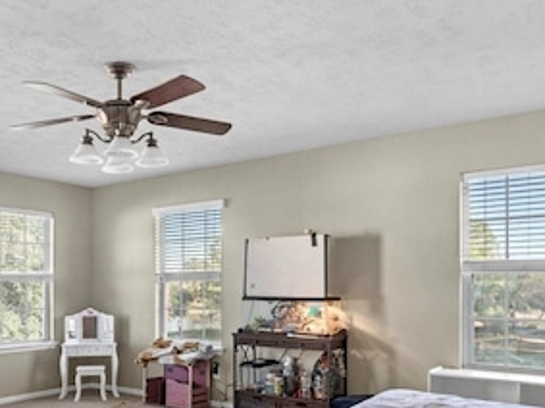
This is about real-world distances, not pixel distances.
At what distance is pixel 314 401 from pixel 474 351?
1.35m

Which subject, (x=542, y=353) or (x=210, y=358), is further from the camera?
(x=210, y=358)

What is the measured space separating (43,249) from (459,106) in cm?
466

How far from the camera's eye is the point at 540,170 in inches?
193

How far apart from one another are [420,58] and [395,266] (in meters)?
2.13

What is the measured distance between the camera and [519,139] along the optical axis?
4.98m

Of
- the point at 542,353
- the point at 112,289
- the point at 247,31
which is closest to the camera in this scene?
the point at 247,31

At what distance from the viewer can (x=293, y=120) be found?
4854mm

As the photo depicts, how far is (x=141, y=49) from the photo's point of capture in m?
3.29

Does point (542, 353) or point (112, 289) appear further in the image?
point (112, 289)

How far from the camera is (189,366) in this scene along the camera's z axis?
593 centimetres

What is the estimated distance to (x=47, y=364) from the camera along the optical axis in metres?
6.49

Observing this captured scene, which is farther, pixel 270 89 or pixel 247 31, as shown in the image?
pixel 270 89

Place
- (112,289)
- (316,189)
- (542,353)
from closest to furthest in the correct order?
1. (542,353)
2. (316,189)
3. (112,289)

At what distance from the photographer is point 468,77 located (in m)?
4.10

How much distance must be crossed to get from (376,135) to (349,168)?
1.24ft

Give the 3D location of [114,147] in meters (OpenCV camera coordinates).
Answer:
(-0.87, -0.30, 3.21)

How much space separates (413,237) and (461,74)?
167 cm

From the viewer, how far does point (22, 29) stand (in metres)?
2.99

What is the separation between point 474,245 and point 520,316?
0.65 meters

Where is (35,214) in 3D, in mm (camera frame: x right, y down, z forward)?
(-2742, 117, 6596)

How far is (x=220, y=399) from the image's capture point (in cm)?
612

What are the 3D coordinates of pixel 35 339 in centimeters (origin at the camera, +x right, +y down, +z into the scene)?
(-277, 158, 649)
